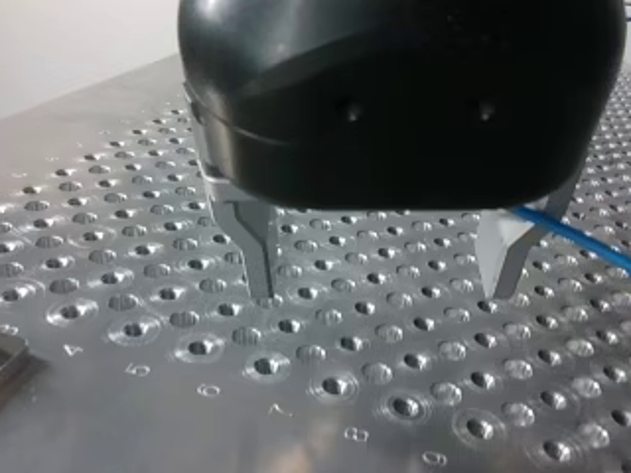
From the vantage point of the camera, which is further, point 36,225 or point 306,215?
point 306,215

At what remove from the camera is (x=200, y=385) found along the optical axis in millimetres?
159

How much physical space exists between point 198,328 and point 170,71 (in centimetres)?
28.1

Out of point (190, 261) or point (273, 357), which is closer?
point (273, 357)

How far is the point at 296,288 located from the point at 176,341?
0.154 ft

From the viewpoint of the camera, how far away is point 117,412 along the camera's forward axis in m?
0.15

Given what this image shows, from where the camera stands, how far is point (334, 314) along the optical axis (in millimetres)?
194

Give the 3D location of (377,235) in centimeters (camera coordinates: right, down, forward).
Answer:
(2.6, 0.0, 24.5)

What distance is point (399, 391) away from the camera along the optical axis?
16.5cm

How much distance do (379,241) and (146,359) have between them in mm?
109

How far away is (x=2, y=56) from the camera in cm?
146.1

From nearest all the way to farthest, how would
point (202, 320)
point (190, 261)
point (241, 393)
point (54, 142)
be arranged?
point (241, 393) < point (202, 320) < point (190, 261) < point (54, 142)

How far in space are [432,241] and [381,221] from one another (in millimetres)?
24

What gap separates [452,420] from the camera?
0.16 metres

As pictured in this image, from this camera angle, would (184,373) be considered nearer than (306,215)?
Yes

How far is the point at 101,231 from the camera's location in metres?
0.22

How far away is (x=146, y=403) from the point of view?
0.15 metres

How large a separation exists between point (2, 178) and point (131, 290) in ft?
0.32

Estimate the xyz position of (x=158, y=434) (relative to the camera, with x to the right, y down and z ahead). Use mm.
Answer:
(-37, 47, 143)

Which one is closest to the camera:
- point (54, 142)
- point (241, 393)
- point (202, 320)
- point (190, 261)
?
point (241, 393)

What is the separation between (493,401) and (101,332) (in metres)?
0.11

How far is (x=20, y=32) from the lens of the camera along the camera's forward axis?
1417 mm

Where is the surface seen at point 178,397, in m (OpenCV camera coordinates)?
(-0.035, 0.041, 0.154)
